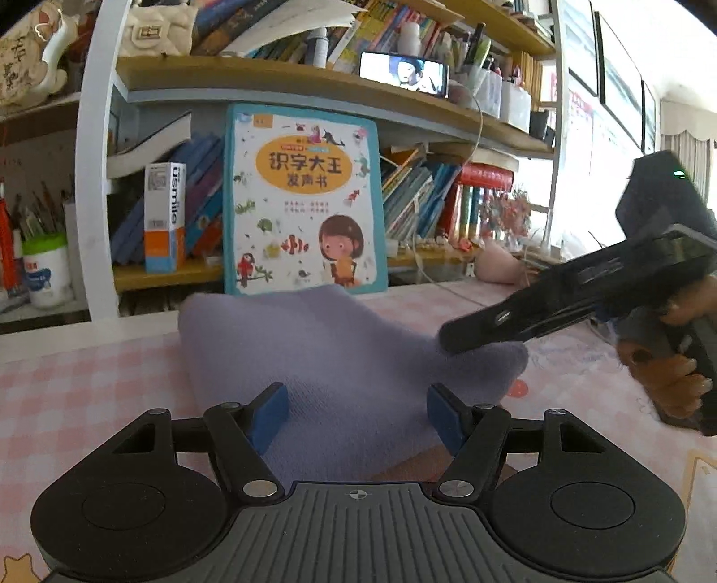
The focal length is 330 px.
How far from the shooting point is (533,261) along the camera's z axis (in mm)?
573

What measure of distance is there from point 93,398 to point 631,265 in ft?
1.24

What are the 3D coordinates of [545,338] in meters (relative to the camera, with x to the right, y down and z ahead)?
(0.249, 0.039, 0.399)

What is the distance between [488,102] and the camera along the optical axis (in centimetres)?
51.5

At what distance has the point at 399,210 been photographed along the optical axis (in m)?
0.62

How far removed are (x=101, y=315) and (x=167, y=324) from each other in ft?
0.35

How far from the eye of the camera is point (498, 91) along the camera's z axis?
1.690ft

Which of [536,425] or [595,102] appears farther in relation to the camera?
[595,102]

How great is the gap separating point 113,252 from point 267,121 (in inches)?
11.58

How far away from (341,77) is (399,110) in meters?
0.20

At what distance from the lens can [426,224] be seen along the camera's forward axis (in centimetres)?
66.8

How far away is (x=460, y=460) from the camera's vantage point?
70mm

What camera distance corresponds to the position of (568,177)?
71.1 cm

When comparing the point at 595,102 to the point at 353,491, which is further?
the point at 595,102

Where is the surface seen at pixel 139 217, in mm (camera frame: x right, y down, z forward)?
(-318, -133, 394)

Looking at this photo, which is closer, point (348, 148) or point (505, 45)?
point (348, 148)

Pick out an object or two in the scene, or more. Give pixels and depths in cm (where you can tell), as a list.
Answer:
- lavender knitted garment (341, 354)
- white jar (47, 274)
- large picture book (305, 202): 45.3 cm
- lit phone (403, 74): 46.3 cm
- pink checked tablecloth (90, 386): 22.1 cm

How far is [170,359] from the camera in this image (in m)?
0.28
